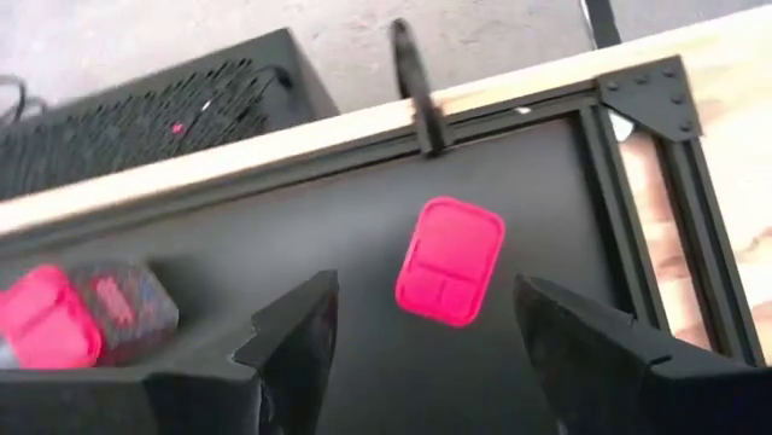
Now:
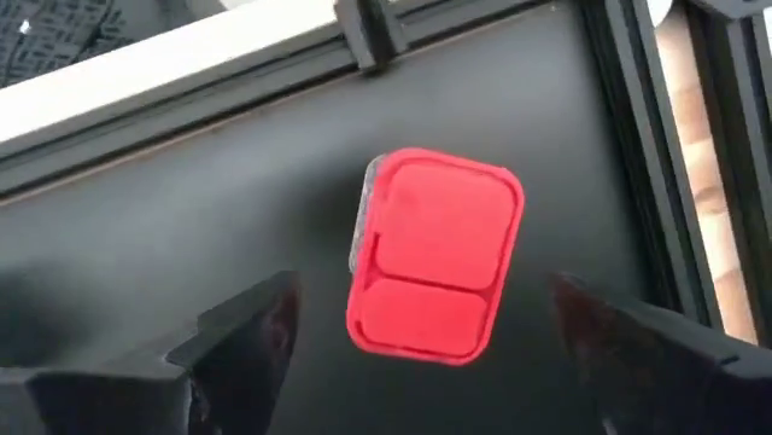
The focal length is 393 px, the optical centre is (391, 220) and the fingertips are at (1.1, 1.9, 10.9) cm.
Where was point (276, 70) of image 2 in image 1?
[368, 150]
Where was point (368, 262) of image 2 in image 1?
[411, 256]
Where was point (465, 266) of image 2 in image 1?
[465, 265]
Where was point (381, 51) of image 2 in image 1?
[436, 143]
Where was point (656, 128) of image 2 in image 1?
[621, 206]
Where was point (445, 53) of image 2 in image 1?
[479, 148]
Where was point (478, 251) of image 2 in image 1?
[473, 257]
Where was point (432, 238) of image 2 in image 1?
[448, 246]
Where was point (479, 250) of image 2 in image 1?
[473, 256]
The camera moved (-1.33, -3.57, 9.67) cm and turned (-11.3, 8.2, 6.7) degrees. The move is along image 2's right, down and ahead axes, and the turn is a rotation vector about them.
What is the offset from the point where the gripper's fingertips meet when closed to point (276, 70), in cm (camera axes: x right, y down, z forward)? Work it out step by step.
In image 1: (368, 150)
Lens distortion: small, but the point shifts too little to triangulate reliably
Depth by eye ~ 16.9 cm
Right of the camera = (x - centre x) * depth / focal length = (276 - 391) * 16.9 / 393 = -4.9 cm
Down from the camera = (y - centre y) * depth / focal length = (70 - 220) * 16.9 / 393 = -6.5 cm
From the fingertips = (right, down, depth) - fingertips = (-4.9, -6.5, 16.9) - (1.1, 1.9, 10.9) = (-6.0, -8.4, 6.0) cm
Between the fingers? no
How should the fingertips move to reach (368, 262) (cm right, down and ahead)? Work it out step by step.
In image 1: (411, 256)
Lens distortion: small
Without the rotation = (411, 256) rotated by (11.3, -8.2, -6.7) degrees = (354, 179)
Disparity in y = 179 - 262 = -83 px
Pixels from centre = 179 - 220 = -41 px
Depth = (focal length * move down - pixels from centre * move ahead) / disparity = (393 * (-3.57) - (-41) * 9.67) / (-83) = (-1403.01 - (-396.47)) / (-83) = -1006.54 / (-83) = 12.1 cm
Right of the camera = (x - centre x) * depth / focal length = (368 - 391) * 12.1 / 393 = -0.7 cm
Down from the camera = (y - centre y) * depth / focal length = (262 - 220) * 12.1 / 393 = 1.3 cm
From the fingertips = (right, down, depth) - fingertips = (-0.7, 1.3, 12.1) - (1.1, 1.9, 10.9) = (-1.8, -0.6, 1.2) cm
Between the fingers? maybe
